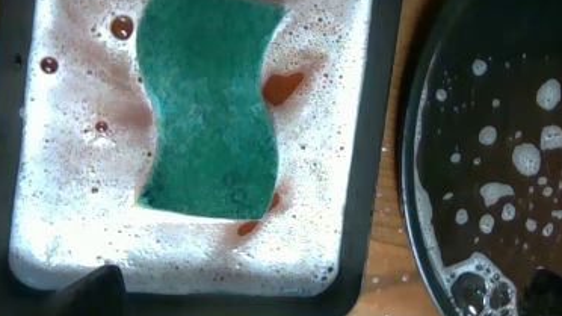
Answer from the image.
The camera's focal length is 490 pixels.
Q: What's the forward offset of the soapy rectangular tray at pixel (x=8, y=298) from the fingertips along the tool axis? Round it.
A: 11 centimetres
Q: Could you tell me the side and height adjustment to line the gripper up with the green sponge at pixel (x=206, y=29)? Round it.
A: Left: 6 centimetres, then up: 1 centimetre
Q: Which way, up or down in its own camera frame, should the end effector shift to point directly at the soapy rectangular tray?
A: Down
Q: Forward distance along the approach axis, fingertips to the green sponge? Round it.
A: 17 centimetres
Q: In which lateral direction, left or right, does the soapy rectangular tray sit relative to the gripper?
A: Left
